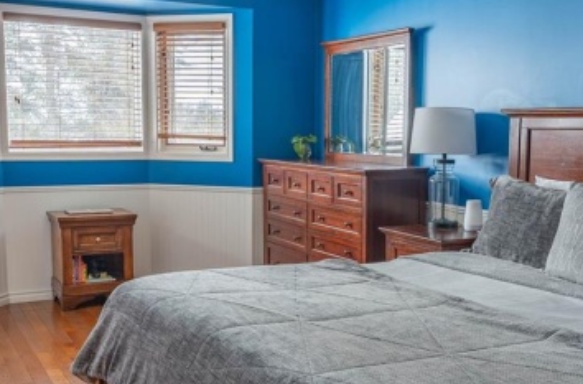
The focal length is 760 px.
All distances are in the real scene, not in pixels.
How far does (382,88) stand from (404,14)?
0.51 meters

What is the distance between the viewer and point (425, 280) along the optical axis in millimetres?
3002

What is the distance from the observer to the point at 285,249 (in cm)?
554

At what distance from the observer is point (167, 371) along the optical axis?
2325 millimetres

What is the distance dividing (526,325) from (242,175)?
3.95 metres

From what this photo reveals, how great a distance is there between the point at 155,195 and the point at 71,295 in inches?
44.4

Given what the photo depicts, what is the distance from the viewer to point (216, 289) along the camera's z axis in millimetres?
2736

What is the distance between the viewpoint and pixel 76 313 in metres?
5.48

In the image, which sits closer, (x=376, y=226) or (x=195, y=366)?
(x=195, y=366)

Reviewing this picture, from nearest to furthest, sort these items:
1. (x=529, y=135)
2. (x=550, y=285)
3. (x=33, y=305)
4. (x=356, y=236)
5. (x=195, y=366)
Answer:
(x=195, y=366) → (x=550, y=285) → (x=529, y=135) → (x=356, y=236) → (x=33, y=305)

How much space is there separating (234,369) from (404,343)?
0.48m

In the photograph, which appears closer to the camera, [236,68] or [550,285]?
[550,285]

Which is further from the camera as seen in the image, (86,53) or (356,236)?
(86,53)

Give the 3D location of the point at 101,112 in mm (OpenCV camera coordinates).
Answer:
(-1498, -616, 6195)

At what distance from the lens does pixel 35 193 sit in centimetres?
594

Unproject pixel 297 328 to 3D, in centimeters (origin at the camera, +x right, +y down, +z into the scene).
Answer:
(2, 40, 222)

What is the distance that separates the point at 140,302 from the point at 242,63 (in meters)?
3.60

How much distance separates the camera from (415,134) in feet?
13.9

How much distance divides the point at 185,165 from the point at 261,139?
0.69 m

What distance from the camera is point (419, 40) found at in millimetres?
4840

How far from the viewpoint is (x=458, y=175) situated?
15.0ft

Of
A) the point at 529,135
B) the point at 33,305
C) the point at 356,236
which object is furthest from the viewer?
the point at 33,305

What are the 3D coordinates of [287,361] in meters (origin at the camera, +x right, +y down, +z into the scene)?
(-0.01, 0.44, 1.93)
